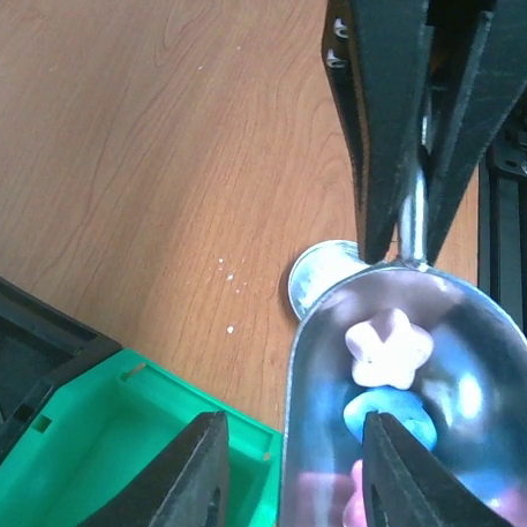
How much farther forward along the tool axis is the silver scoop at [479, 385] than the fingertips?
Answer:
approximately 0.9 inches
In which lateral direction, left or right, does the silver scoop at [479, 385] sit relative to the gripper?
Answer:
right
